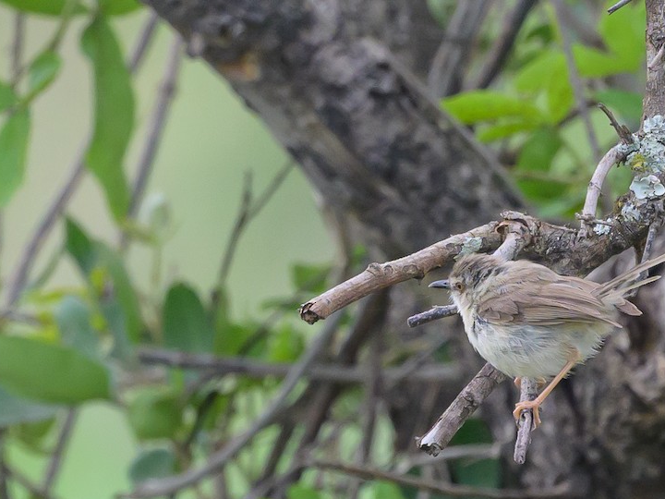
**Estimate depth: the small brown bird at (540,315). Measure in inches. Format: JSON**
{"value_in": 21.4}

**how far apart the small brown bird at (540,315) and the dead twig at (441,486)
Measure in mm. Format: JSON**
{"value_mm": 210}

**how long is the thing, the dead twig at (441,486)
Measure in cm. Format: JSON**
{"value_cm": 12.2}

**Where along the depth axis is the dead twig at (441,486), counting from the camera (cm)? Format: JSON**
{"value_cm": 73.7}

